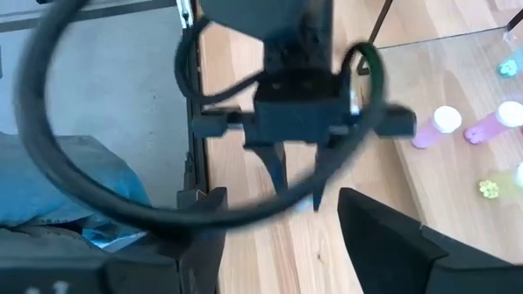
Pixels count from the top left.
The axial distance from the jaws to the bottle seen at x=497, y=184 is 20 centimetres.
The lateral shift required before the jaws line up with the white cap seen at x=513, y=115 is 25 centimetres to the right.
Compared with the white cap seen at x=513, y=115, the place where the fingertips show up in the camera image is lower.
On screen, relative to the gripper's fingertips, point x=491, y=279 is lower.
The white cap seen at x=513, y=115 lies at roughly 29 centimetres from the camera.
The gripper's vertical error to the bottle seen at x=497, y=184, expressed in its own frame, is 9 centimetres down.
